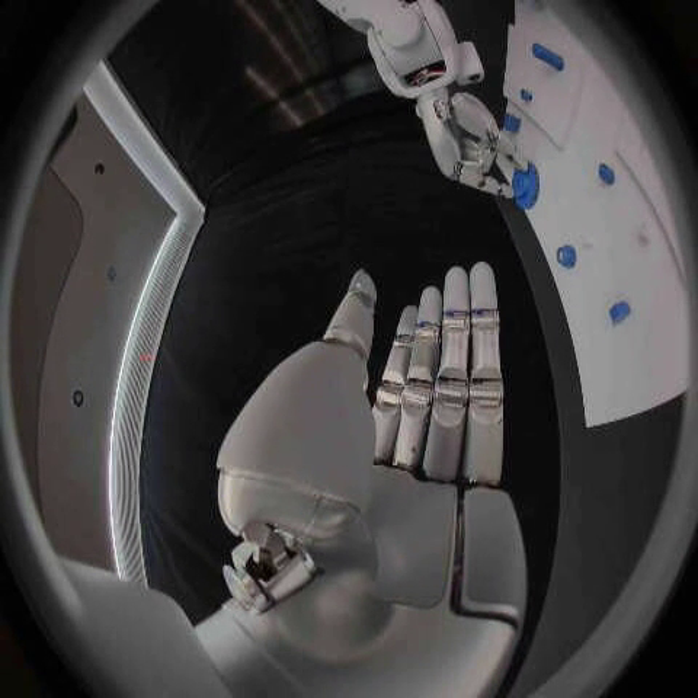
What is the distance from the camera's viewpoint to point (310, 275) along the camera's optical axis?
83.2 cm

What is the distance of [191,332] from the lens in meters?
0.909

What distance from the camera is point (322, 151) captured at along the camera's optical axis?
119.3 centimetres

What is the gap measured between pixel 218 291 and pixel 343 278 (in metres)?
0.735

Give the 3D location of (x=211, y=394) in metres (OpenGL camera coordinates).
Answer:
(-0.633, -0.166, -0.752)

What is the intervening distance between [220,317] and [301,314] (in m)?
0.487

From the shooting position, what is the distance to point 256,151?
1110mm

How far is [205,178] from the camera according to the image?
1.095m

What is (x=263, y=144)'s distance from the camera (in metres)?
1.083

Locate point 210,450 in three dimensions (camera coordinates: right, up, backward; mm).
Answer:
(-600, -344, -670)

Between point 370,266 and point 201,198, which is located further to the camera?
point 201,198

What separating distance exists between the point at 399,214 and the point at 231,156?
132.3 cm

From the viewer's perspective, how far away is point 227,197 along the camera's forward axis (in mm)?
1279

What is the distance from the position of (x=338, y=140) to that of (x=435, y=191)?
857 millimetres

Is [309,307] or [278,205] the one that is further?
[278,205]

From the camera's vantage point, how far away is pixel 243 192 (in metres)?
1.267

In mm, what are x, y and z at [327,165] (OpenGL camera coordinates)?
(-163, 1002, -1123)

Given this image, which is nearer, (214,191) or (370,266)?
(370,266)

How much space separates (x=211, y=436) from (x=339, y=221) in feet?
3.264

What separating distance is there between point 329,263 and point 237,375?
0.551 meters

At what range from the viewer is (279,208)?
41.82 inches
